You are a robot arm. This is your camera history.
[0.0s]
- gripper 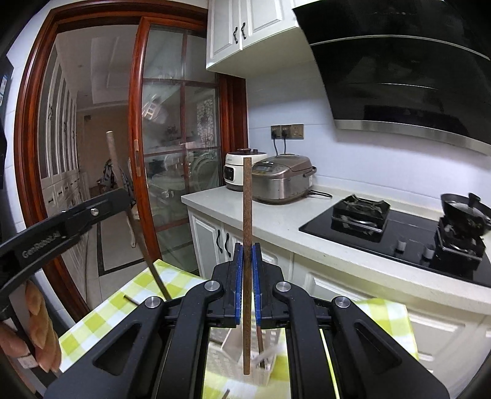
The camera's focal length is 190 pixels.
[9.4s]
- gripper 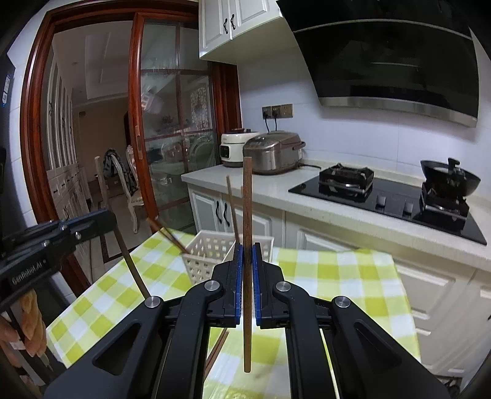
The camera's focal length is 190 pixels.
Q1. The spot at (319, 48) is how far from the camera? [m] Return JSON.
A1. {"result_m": 0.610}

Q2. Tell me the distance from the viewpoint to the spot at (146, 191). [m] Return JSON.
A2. {"result_m": 1.139}

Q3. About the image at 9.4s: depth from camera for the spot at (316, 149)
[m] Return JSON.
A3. {"result_m": 1.097}

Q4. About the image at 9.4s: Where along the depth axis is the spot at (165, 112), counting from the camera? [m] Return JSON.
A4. {"result_m": 1.137}

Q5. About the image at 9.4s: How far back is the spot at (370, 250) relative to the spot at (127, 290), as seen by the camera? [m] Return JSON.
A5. {"result_m": 0.078}

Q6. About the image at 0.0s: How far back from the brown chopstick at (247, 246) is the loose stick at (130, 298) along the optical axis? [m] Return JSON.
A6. {"result_m": 0.301}

